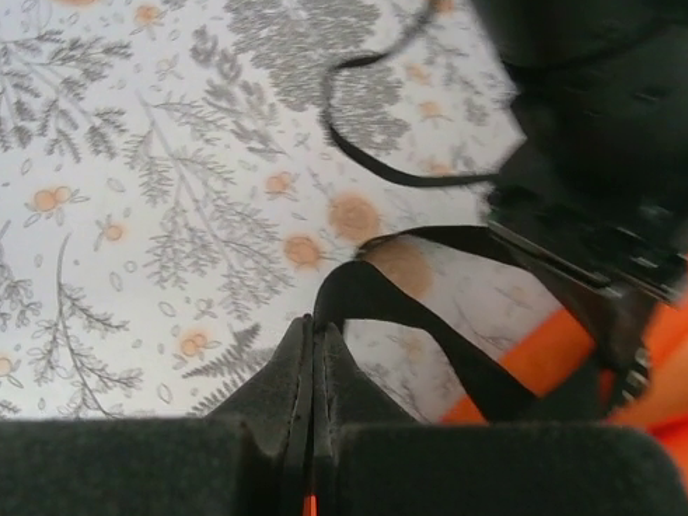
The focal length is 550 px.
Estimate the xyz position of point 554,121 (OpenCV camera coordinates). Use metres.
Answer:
(0.061, -0.040, 0.162)

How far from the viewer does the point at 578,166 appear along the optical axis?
0.175 metres

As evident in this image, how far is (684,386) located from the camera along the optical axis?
0.265m

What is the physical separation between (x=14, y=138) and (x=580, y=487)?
35.9 cm

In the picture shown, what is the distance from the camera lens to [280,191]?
33.6 centimetres

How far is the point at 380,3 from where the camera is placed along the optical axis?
39.8 cm

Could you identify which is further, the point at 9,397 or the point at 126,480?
the point at 9,397

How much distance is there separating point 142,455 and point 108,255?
296 mm

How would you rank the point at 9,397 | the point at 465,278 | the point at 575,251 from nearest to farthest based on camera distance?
the point at 575,251, the point at 9,397, the point at 465,278

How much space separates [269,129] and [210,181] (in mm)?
52

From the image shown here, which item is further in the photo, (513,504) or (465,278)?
(465,278)

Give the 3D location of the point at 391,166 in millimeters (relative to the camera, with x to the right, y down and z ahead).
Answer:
(30, -59, 357)

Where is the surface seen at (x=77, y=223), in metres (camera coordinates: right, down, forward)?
(-0.151, -0.019, 0.305)

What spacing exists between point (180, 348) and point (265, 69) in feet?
0.621

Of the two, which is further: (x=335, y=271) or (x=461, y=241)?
(x=461, y=241)

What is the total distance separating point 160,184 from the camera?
32.2cm

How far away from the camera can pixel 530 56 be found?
0.143m

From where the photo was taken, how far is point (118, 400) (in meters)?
0.281

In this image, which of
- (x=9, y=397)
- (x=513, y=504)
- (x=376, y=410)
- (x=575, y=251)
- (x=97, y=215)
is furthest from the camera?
(x=97, y=215)

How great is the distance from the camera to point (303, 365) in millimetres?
108

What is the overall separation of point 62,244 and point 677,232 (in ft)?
0.947

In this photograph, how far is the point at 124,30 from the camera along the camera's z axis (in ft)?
1.149

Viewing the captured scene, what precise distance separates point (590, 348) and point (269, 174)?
202mm
